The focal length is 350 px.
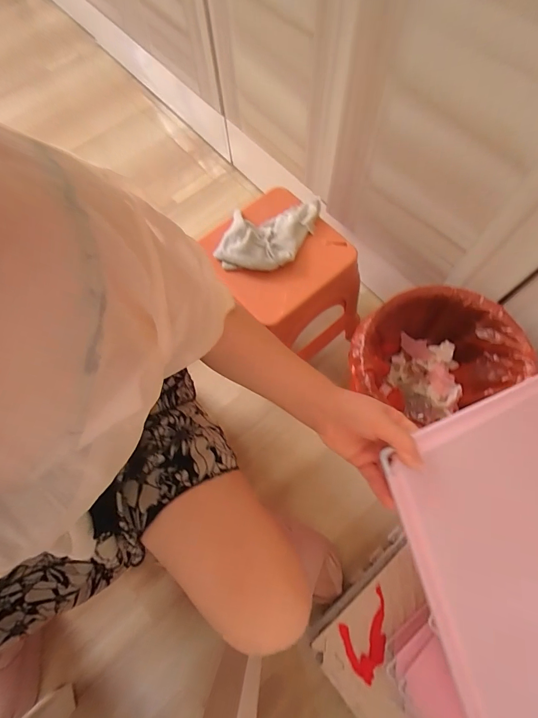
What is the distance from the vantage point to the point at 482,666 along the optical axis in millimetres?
313

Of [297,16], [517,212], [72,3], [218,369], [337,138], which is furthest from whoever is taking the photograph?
[72,3]

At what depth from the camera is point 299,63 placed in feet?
2.041

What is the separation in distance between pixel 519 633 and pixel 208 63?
1193 millimetres

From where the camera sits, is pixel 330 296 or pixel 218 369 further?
pixel 330 296

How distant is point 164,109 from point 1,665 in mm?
1508

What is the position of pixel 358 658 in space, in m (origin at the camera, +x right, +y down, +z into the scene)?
(0.147, 0.493, 0.578)

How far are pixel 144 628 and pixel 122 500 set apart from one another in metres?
0.505

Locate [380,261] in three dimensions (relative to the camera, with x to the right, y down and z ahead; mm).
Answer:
(254, -223, 799)

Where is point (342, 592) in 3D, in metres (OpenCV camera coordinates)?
(0.138, 0.436, 0.657)

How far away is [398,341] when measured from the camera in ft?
2.161

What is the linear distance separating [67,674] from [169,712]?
204mm

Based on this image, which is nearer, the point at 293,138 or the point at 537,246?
the point at 537,246

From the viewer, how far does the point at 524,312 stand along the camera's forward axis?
56.1cm

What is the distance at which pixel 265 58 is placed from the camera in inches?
27.04

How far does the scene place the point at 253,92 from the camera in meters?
0.790

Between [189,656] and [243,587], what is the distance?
55.1 cm

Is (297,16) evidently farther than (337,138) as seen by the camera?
No

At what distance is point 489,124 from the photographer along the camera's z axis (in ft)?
1.441

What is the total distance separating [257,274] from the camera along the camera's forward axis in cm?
60.3

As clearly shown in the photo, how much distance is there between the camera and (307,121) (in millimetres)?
709

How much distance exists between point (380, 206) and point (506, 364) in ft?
1.204

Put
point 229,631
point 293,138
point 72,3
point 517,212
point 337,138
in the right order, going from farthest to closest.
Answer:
point 72,3, point 293,138, point 337,138, point 517,212, point 229,631
